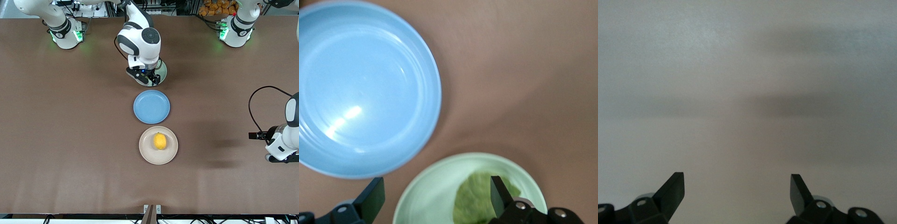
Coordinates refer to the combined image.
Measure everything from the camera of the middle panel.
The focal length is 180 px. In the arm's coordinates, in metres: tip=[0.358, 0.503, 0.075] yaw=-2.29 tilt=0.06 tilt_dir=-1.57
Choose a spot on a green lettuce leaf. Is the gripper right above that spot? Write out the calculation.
Green lettuce leaf: at (476, 203)
Spot straight below the gripper: (438, 152)
Error right in the image ~ 0.048 m
Error up in the image ~ -0.063 m
Image right, in the arm's axes = (cos(yaw), sin(yaw)) = (cos(-2.29), sin(-2.29)) = (-0.659, -0.752)
Image up, in the arm's axes = (-sin(yaw), cos(yaw)) = (0.752, -0.659)
Move = error right * image right + error up * image up = 0.048 * (-0.659, -0.752) + (-0.063) * (0.752, -0.659) = (-0.079, 0.005) m
Target = tip + move = (0.358, 0.503) + (-0.079, 0.005) = (0.279, 0.508) m
Distance to move = sqrt((-0.079)**2 + 0.005**2) = 0.079 m
Lined up (within 0.02 m)? 0.079 >= 0.02, so no
